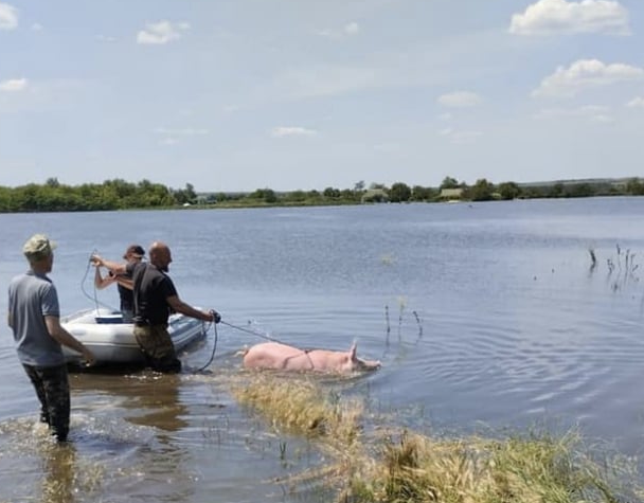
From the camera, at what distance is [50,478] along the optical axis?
6.39 metres

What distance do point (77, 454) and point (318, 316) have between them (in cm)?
976

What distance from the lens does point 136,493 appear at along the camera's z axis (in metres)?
6.12

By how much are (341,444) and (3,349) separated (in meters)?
8.04

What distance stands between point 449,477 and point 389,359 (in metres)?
6.45

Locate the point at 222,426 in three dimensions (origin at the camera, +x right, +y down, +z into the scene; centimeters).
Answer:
(-102, 181, 800)

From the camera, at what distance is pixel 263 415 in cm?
824

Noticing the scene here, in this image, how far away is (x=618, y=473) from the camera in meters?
6.24

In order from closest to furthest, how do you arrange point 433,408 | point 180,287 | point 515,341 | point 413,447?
point 413,447 < point 433,408 < point 515,341 < point 180,287

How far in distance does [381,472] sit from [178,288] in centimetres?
1725

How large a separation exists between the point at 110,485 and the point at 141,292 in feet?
12.6

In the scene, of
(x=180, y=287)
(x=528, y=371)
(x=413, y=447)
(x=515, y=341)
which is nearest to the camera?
(x=413, y=447)

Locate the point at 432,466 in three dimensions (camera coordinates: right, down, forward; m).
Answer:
(0.82, 1.59, 5.75)

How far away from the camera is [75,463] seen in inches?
266

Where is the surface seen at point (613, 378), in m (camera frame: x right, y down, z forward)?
(3.95, 1.72, 10.57)

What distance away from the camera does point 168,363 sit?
10.4 metres

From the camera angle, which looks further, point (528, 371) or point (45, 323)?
point (528, 371)

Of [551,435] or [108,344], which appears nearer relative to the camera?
[551,435]

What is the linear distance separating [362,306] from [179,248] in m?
20.8

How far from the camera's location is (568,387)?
397 inches

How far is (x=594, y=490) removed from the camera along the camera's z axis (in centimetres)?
552

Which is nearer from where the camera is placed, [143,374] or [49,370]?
[49,370]

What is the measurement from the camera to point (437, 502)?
5.48m
